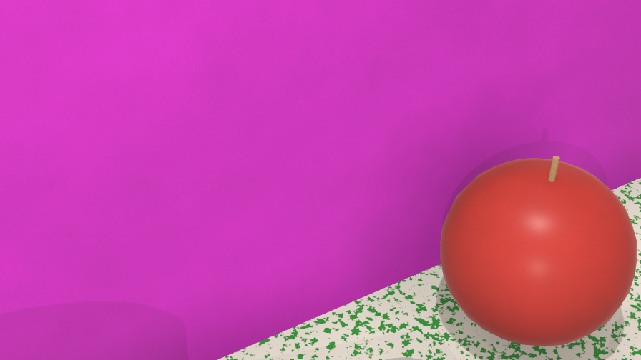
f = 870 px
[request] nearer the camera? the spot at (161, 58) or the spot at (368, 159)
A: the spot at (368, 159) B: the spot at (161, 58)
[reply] B
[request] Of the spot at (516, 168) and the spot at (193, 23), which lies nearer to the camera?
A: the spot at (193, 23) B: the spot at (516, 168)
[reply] A
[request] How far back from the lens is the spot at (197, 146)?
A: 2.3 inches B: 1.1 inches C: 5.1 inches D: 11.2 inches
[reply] D
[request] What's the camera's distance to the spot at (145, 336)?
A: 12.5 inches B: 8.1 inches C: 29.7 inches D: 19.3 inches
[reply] A
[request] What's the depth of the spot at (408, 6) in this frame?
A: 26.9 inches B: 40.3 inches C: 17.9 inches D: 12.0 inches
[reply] D
